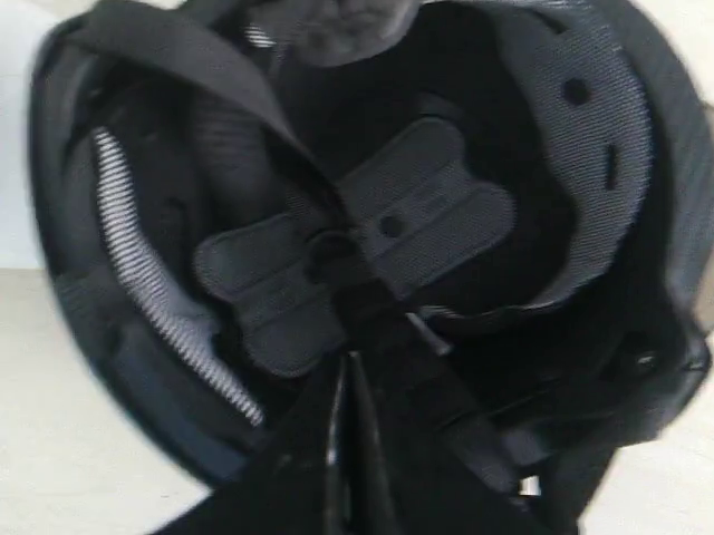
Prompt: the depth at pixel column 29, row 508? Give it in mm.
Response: Its depth is about 296 mm.

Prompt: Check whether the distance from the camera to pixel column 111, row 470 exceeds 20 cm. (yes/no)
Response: yes

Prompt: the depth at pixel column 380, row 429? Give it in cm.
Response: It's roughly 8.4 cm from the lens.

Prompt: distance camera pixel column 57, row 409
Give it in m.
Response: About 0.307 m from the camera.

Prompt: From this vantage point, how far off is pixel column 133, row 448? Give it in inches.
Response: Depth: 11.9 in.

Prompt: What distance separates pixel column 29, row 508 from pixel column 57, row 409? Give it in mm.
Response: Close to 52 mm.

